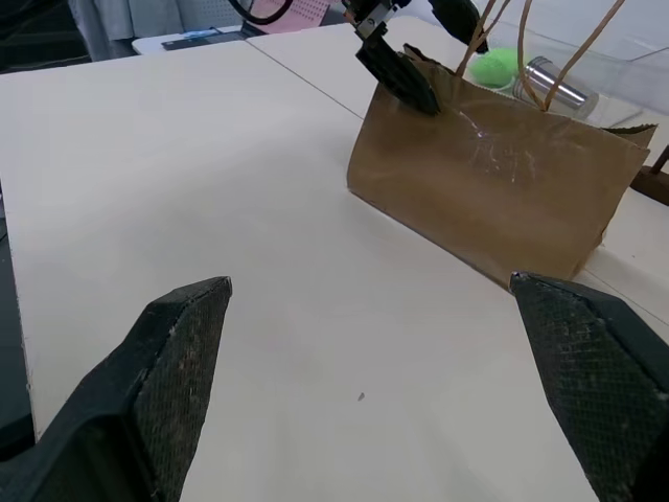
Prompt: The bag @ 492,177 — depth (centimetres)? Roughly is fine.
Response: Roughly 30 cm from the viewpoint.

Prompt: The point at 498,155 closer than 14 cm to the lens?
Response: No.

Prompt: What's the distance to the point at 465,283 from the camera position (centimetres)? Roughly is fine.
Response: Around 31 cm.

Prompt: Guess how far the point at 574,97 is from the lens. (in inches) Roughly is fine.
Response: It's 20 in away.

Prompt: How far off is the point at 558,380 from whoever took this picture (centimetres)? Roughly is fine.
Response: It's 8 cm away.

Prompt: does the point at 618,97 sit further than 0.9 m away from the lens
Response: No.

